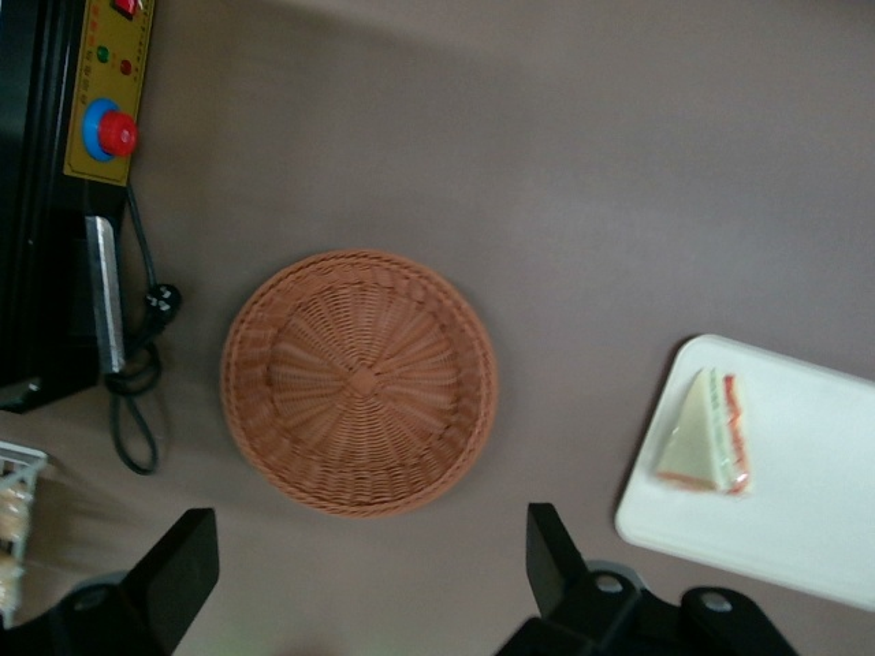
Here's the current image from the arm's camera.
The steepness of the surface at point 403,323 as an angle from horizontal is 3°.
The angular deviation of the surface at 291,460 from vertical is 43°.
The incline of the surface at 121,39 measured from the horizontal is 90°.
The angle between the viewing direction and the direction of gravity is 9°.
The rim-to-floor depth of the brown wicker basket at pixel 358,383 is 43mm.
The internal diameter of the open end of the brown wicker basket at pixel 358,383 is 278mm.
